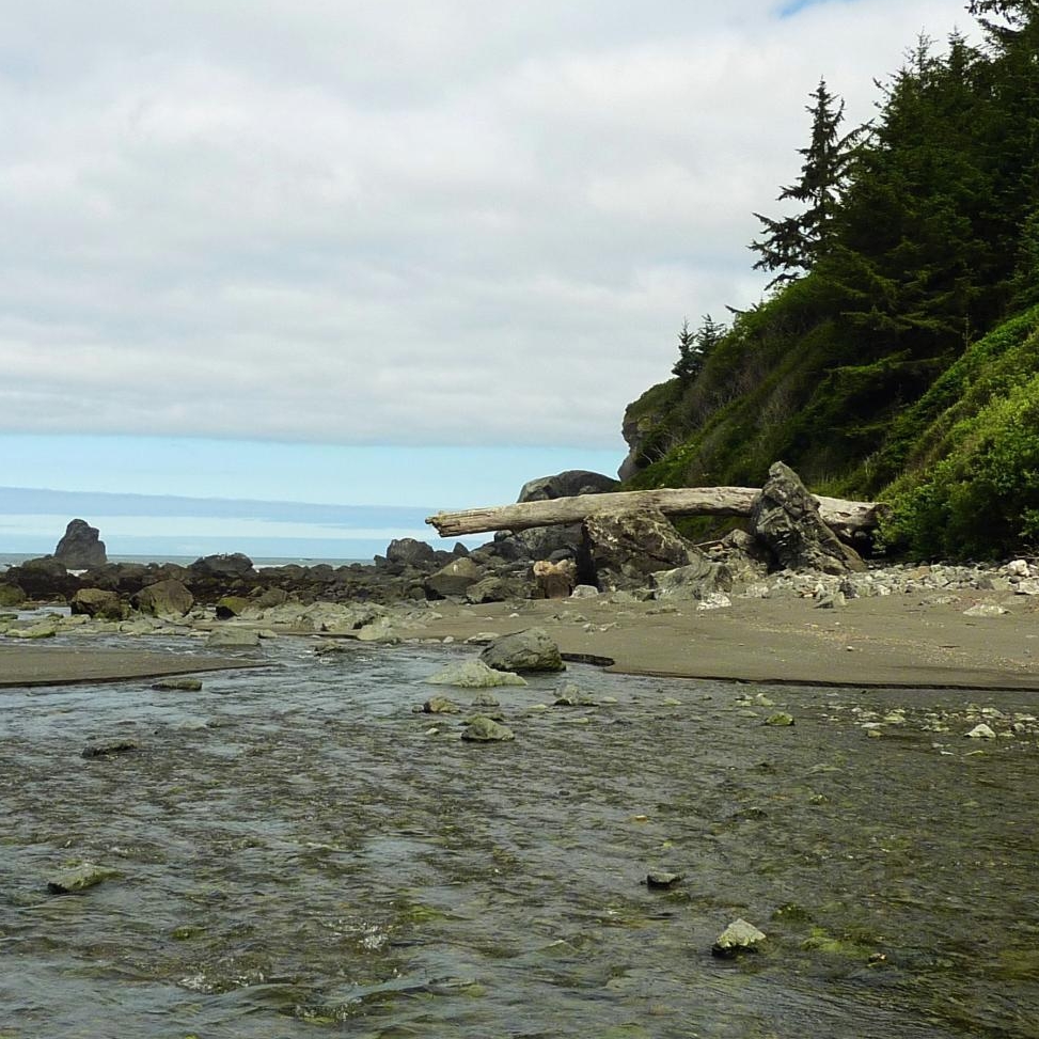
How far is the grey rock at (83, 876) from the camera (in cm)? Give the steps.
Edges: (49, 891), (114, 868)
True size ≈ 31.9 cm
Apparent size = sqrt((114 - 49)^2 + (891 - 868)^2) = 69 px
Focal length ≈ 1160 px
Depth = focal length * true size / apparent size = 1160 * 31.9 / 69 = 536.3 cm
